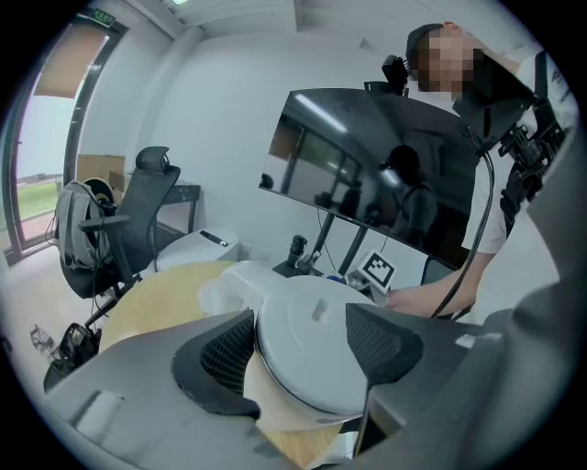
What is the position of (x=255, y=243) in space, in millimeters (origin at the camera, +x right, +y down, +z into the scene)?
(-368, 74, 1205)

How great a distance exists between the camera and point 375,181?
0.559 meters

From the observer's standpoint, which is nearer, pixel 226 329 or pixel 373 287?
pixel 226 329

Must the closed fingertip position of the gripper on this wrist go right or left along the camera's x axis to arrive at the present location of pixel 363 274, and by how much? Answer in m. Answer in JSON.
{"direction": "right", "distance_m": 0.105}

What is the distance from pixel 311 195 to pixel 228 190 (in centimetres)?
77.8

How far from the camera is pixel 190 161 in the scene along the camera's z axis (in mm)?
1028

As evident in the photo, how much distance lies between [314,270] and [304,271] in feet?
0.248

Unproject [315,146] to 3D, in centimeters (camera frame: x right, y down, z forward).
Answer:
(9.8, -47.6, 66.1)

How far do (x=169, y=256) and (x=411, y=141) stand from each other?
144.2cm

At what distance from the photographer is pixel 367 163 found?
56.1 cm

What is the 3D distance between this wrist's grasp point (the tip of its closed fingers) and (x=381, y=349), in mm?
67

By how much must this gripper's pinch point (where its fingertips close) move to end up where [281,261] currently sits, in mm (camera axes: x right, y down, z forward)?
(-148, 179, 1119)

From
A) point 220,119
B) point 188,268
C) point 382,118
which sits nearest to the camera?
point 188,268

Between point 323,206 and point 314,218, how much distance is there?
39.1 centimetres

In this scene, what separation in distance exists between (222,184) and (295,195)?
746mm

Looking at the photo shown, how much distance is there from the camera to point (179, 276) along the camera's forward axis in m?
0.334

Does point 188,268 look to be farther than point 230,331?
Yes

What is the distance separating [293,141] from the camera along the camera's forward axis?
71.0 centimetres

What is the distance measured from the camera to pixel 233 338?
6.3 cm

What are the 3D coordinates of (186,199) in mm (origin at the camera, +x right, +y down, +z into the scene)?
(-932, -304, 973)

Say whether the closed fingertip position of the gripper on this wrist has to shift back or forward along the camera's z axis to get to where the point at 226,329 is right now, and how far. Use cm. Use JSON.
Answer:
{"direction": "back", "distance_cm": 5.0}

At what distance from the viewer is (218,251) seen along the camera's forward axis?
2.929ft

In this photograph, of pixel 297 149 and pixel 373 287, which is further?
pixel 297 149

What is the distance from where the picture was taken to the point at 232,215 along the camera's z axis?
1.150 m

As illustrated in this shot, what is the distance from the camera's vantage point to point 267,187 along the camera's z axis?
33.08 inches

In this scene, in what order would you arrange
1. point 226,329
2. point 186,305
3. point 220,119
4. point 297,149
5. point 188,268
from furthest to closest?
point 220,119 → point 297,149 → point 188,268 → point 186,305 → point 226,329

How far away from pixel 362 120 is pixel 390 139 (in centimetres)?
16.4
